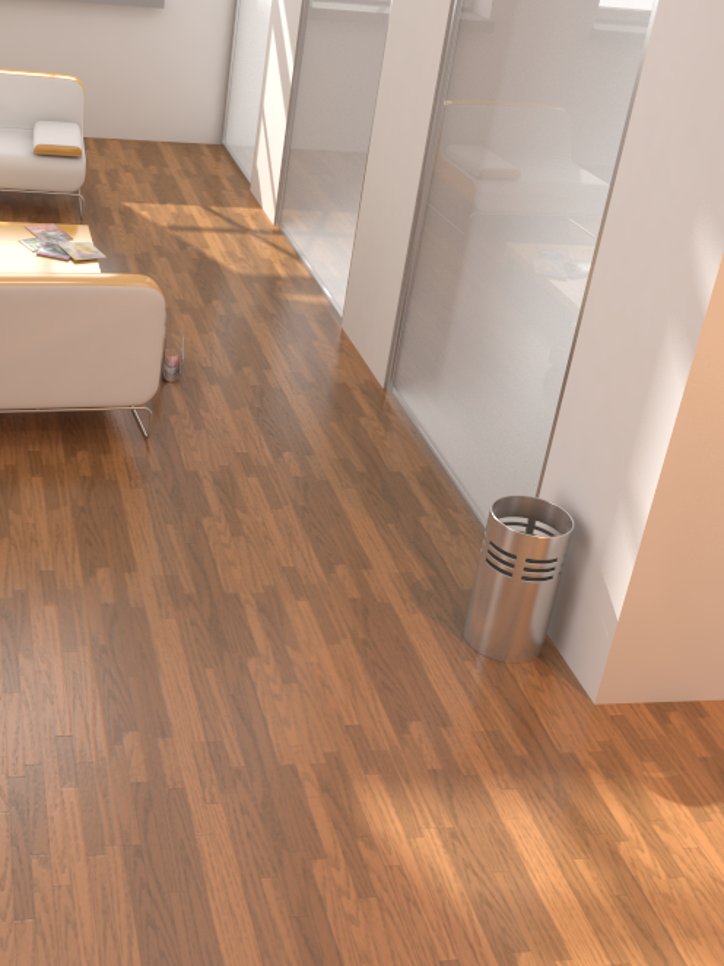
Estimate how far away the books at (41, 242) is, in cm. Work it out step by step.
Endpoints: (21, 244), (68, 238)
Actual size ≈ 23.8 cm
Size in pixels = sqrt((68 - 21)^2 + (244 - 238)^2) = 47 px
Focal length ≈ 1290 px
Depth = focal length * actual size / size in pixels = 1290 * 23.8 / 47 = 653.2 cm
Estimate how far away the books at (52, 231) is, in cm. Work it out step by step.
Endpoints: (30, 233), (72, 236)
Actual size ≈ 21.8 cm
Size in pixels = sqrt((72 - 30)^2 + (236 - 233)^2) = 42 px
Depth = focal length * actual size / size in pixels = 1290 * 21.8 / 42 = 669.6 cm
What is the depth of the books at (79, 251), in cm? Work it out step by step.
Endpoints: (58, 245), (104, 258)
Actual size ≈ 23.5 cm
Size in pixels = sqrt((104 - 58)^2 + (258 - 245)^2) = 48 px
Depth = focal length * actual size / size in pixels = 1290 * 23.5 / 48 = 631.6 cm
